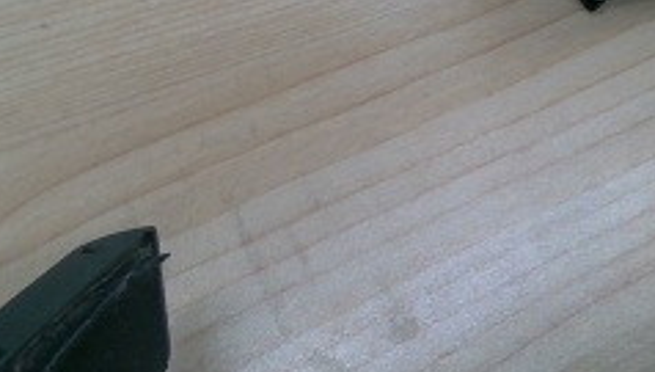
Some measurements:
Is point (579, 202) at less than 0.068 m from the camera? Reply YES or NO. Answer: NO
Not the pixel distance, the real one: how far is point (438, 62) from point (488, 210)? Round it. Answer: Approx. 0.04 m
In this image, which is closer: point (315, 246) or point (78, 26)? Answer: Point (315, 246)
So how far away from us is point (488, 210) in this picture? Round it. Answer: Approx. 0.13 m
